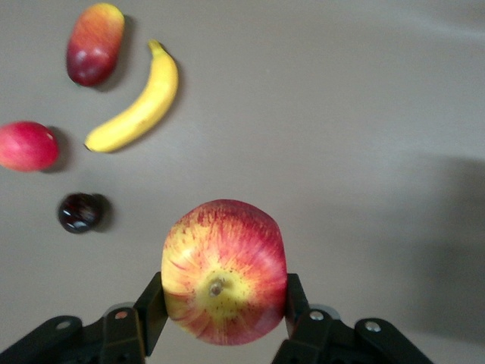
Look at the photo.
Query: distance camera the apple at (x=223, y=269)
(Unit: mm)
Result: approx. 131 mm
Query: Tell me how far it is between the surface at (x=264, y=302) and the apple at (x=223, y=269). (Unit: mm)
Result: approx. 24 mm
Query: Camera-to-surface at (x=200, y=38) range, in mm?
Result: approx. 438 mm
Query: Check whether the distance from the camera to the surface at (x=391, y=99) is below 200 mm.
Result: no
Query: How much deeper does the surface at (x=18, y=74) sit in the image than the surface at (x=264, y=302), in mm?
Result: approx. 331 mm
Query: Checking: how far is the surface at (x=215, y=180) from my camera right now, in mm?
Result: approx. 449 mm
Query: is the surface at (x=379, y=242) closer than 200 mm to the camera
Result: no
